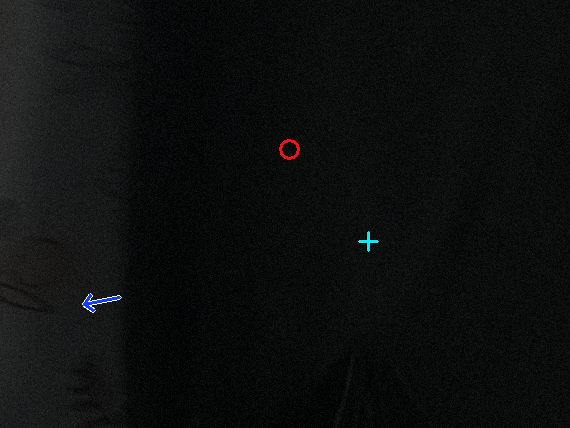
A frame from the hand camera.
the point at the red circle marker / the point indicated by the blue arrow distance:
3 cm.
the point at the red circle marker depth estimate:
12 cm.
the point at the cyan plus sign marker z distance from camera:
13 cm.
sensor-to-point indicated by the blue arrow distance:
11 cm.
